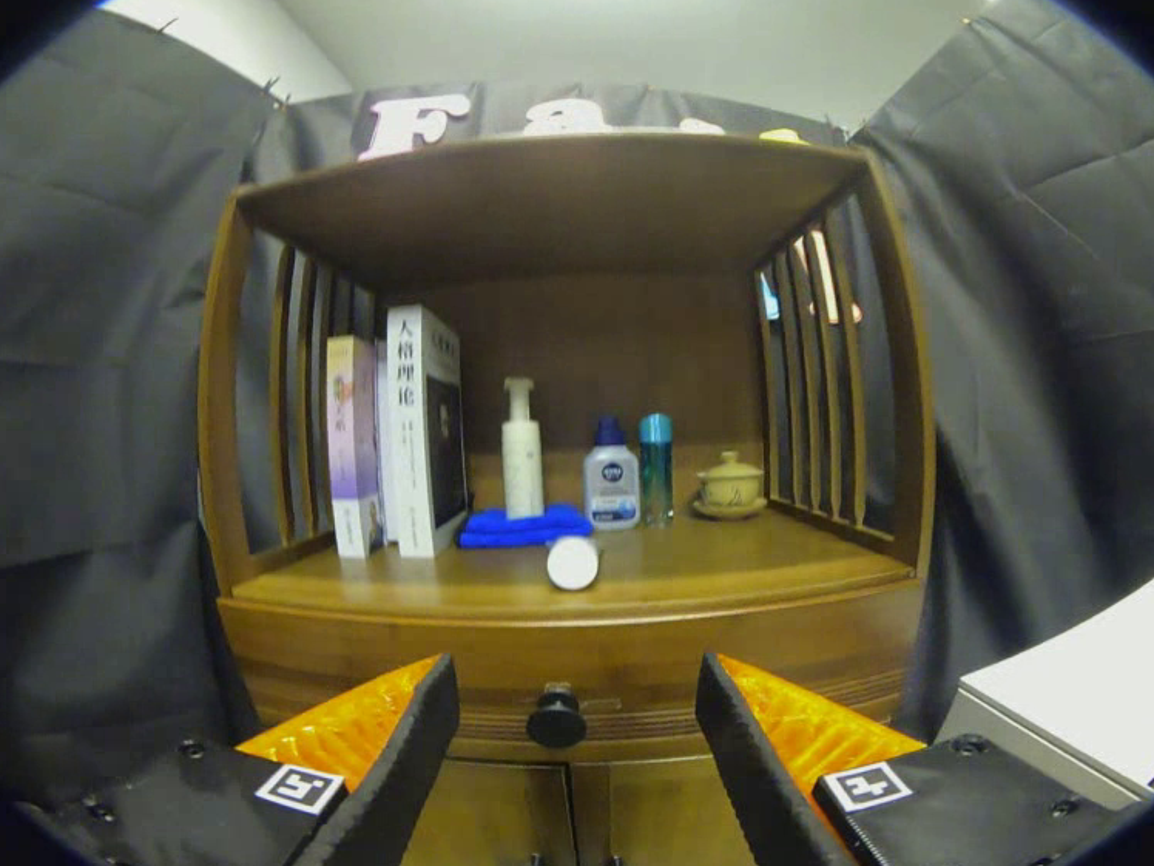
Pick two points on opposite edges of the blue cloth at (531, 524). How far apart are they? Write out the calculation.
Physical span ≈ 12.9 cm
Opposite edges: (461, 531), (588, 520)
Span in the image = √((588 - 461)² + (531 - 520)²) = 127 px
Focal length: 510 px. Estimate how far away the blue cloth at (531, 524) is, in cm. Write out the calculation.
Depth = focal length × physical span / span in the image = 510 × 12.9 / 127 = 51.8 cm
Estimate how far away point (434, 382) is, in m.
0.485
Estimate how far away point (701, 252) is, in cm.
55.7
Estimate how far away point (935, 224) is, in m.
0.984
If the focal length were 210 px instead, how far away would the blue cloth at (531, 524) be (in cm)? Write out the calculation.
Depth = focal length × physical span / span in the image = 210 × 12.9 / 127 = 21.3 cm
